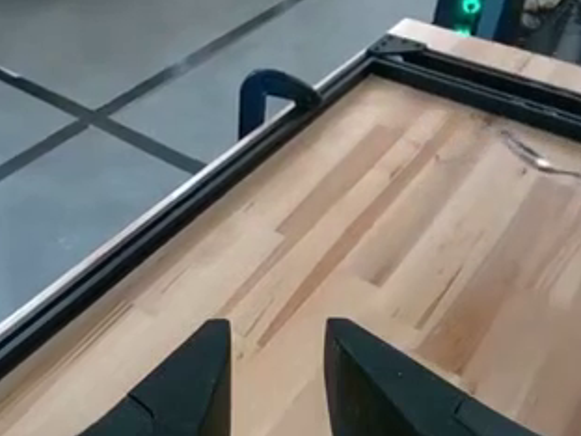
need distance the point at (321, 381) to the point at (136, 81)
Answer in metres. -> 2.347 metres.
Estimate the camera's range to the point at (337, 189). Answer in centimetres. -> 63.4 centimetres.
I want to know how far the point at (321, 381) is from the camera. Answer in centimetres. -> 45.5 centimetres.
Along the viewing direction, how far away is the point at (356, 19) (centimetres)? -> 314.9 centimetres.
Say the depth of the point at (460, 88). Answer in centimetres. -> 77.4 centimetres.
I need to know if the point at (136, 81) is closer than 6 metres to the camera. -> Yes.
